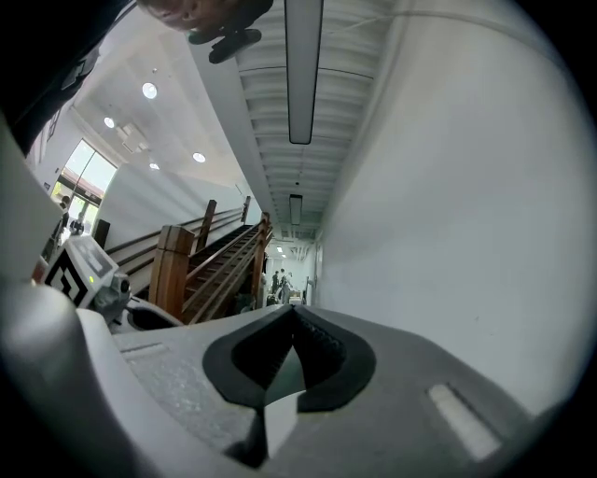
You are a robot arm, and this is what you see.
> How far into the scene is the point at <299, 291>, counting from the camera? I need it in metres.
about 3.85 m
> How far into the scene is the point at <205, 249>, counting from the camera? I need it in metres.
about 3.08 m
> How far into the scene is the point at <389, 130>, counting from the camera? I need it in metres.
about 0.66 m
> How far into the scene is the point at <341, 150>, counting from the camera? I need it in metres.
about 1.54 m
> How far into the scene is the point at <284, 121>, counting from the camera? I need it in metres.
about 1.26 m
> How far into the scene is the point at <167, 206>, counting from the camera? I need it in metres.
about 2.05 m
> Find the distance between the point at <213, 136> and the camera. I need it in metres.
about 1.85 m
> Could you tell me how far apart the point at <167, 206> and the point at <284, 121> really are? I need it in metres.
about 2.48 m
